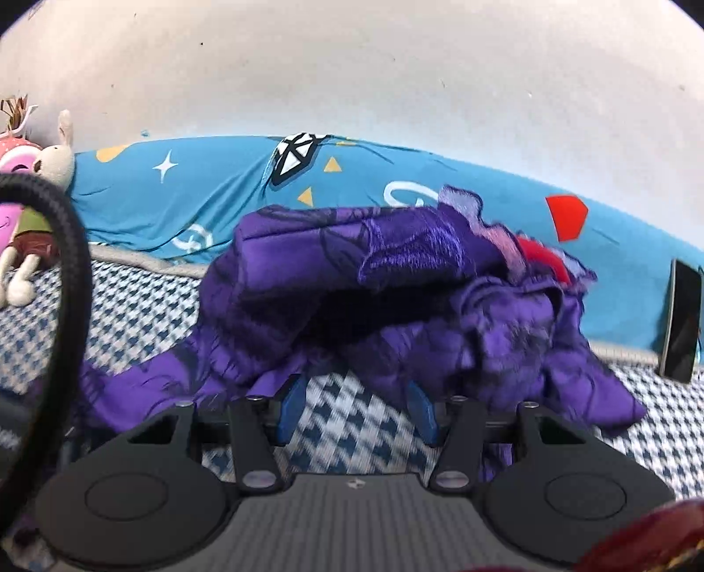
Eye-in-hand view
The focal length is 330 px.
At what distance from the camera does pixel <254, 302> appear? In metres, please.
0.155 metres
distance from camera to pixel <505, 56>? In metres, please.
0.313 metres
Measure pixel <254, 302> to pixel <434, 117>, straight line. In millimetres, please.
374 millimetres
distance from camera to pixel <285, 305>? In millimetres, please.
175 millimetres
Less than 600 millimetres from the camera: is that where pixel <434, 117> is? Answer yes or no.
Yes
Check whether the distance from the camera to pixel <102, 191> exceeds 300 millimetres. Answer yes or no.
Yes
